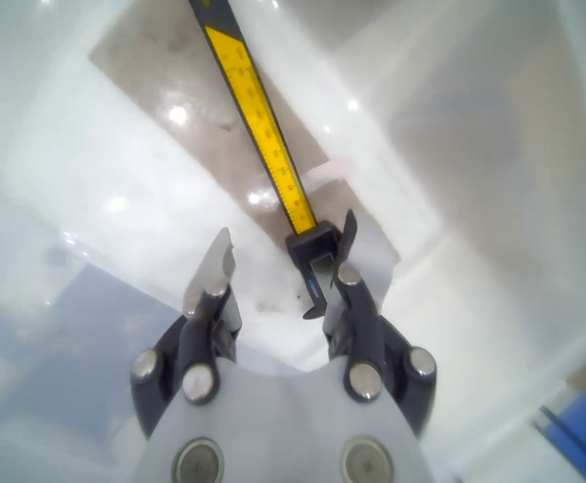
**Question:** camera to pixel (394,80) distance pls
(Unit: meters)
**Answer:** 0.119 meters

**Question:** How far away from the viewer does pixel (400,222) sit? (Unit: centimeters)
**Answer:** 15.4 centimeters

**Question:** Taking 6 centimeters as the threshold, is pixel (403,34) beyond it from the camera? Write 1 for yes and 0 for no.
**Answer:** 1

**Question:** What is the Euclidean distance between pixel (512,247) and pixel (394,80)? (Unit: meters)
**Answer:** 0.185 meters

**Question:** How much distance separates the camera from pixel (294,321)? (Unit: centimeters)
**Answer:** 17.6 centimeters

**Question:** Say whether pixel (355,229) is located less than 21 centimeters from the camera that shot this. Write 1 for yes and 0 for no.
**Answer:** 1

